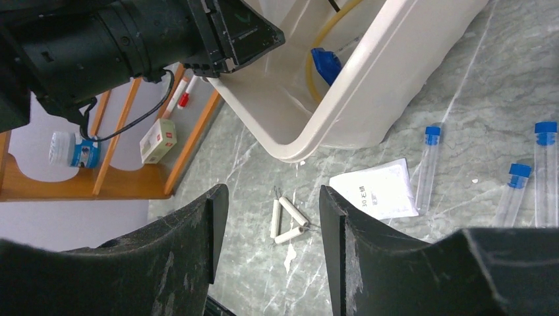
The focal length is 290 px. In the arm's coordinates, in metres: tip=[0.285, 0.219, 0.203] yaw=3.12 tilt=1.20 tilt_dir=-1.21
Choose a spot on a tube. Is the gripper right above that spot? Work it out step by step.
Tube: at (546, 128)
Where the gripper would land: (413, 200)
Offset right in the image ~ 0.106 m
Offset up in the image ~ 0.052 m
Image right, in the arm's axes = (cos(yaw), sin(yaw)) = (cos(3.12), sin(3.12)) = (-1.000, 0.022)
Image up, in the arm's axes = (-sin(yaw), cos(yaw)) = (-0.022, -1.000)
Move = offset right * image right + offset up * image up = 0.106 * (-1.000, 0.022) + 0.052 * (-0.022, -1.000) = (-0.107, -0.050) m
Goal = tip + move = (0.285, 0.219) + (-0.107, -0.050) = (0.178, 0.169) m
Distance to move = sqrt((-0.107)**2 + (-0.050)**2) = 0.118 m
Lined up (within 0.02 m)? 0.118 >= 0.02, so no
